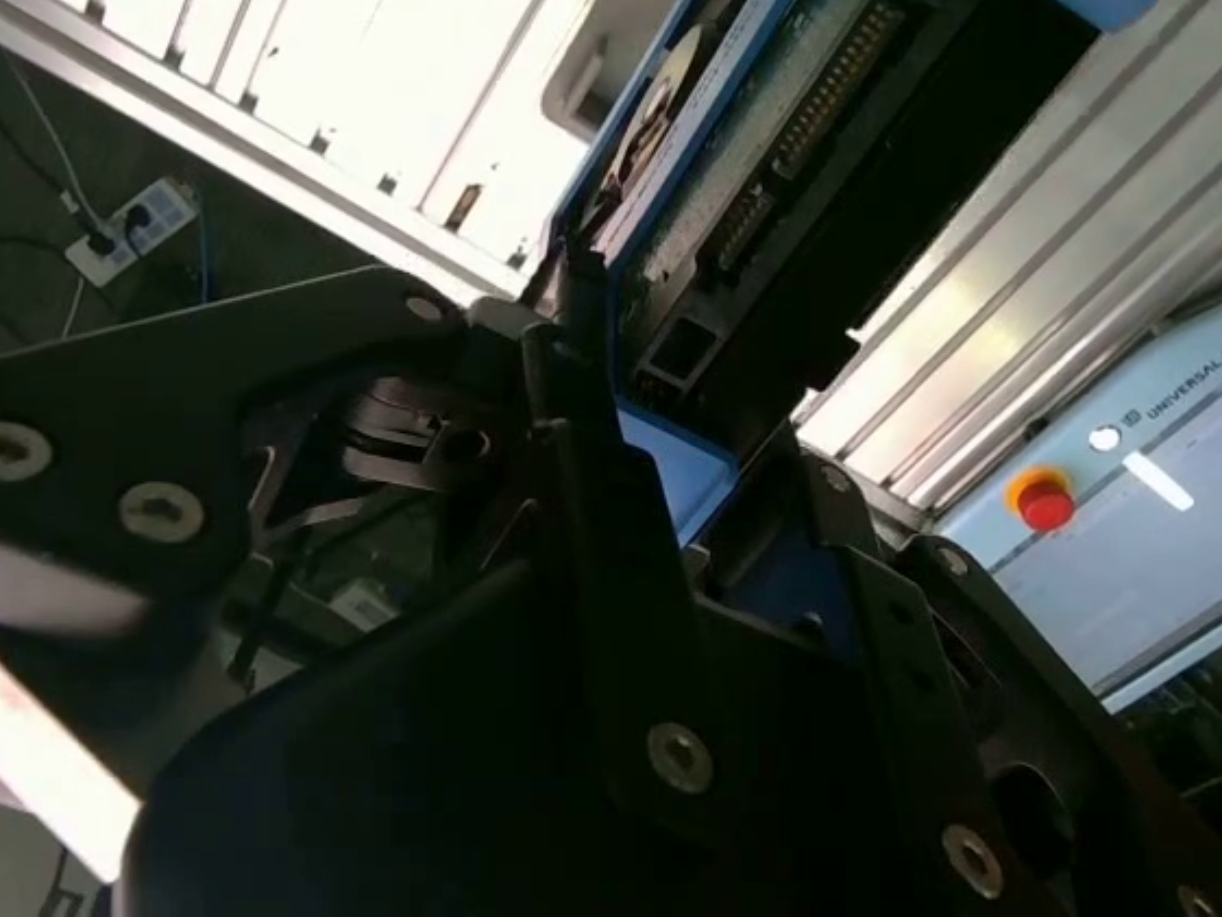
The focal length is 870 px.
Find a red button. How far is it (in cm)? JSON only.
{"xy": [1037, 504], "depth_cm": 50.1}
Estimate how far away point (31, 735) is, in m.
0.062
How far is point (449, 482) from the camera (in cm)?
10.8
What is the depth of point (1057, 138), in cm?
44.2
